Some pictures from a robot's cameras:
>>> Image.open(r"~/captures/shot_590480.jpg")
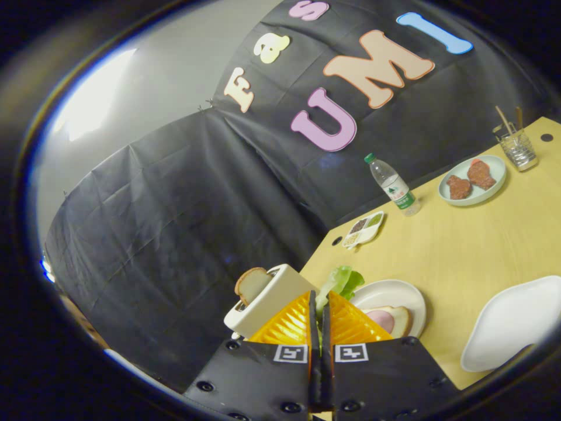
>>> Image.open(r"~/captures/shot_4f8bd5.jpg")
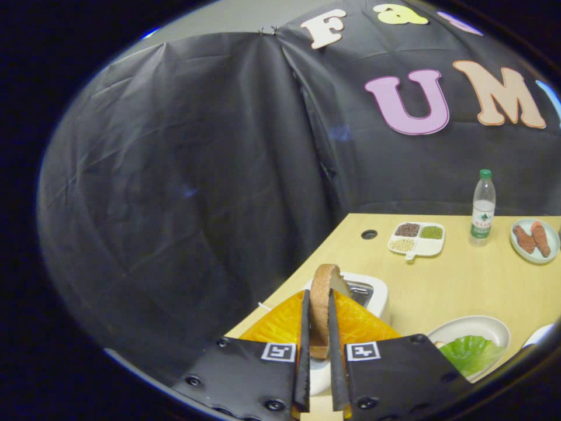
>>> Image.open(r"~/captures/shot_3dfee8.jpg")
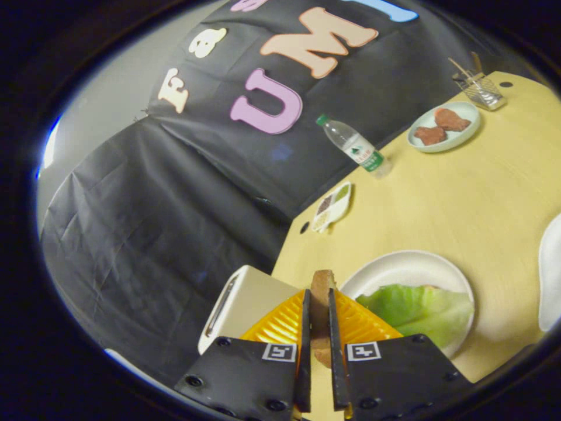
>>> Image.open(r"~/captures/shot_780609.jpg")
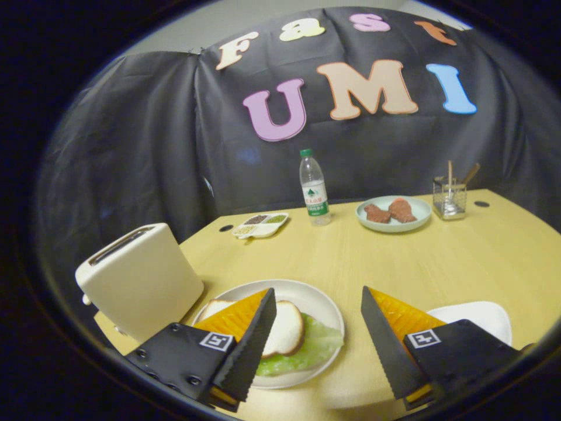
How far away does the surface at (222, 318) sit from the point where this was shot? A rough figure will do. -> The depth is 98 millimeters.
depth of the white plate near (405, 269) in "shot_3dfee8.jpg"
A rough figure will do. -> Looks like 199 millimeters.
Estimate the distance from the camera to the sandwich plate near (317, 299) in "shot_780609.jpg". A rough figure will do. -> I'd estimate 239 millimeters.
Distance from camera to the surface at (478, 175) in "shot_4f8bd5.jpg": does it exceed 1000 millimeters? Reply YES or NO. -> NO
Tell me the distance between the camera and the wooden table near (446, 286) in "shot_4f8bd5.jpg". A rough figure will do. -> Depth: 268 millimeters.
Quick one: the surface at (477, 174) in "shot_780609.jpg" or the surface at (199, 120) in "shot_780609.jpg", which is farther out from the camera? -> Farther: the surface at (199, 120) in "shot_780609.jpg"
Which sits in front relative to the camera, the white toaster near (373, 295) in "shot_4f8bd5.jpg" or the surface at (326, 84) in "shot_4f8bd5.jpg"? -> The white toaster near (373, 295) in "shot_4f8bd5.jpg" is in front.
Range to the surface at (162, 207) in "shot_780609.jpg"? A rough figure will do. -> Approximately 802 millimeters.
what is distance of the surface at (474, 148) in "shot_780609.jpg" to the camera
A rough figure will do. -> It's about 436 millimeters away.
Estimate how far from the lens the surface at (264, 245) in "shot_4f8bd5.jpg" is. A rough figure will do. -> Its depth is about 760 millimeters.
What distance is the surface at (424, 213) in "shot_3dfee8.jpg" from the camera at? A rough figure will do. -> It's about 245 millimeters away.
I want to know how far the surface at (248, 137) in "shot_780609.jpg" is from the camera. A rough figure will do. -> That's 894 millimeters.
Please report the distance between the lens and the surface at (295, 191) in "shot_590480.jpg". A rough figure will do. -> About 1139 millimeters from the camera.
